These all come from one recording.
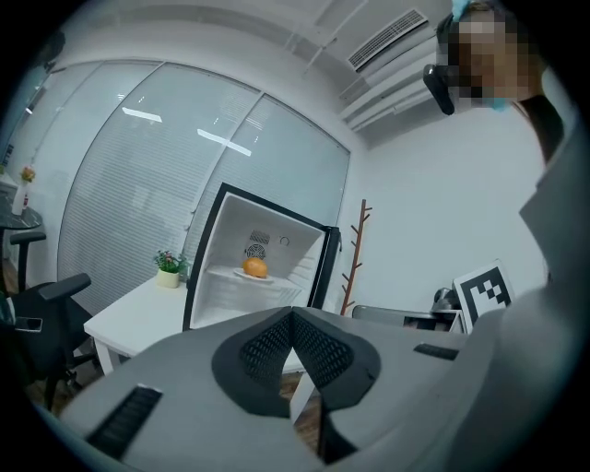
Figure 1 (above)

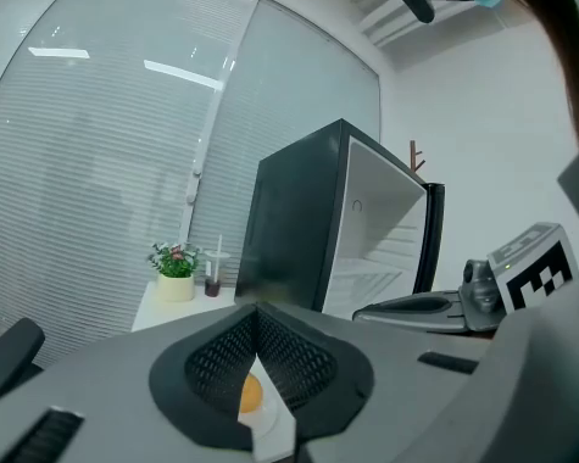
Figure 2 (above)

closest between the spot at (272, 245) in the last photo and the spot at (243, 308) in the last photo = spot at (243, 308) in the last photo
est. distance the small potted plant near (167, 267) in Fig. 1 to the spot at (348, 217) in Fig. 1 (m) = 1.41
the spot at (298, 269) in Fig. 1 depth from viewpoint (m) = 0.59
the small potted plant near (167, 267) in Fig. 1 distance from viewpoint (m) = 0.55
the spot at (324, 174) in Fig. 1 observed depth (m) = 1.17
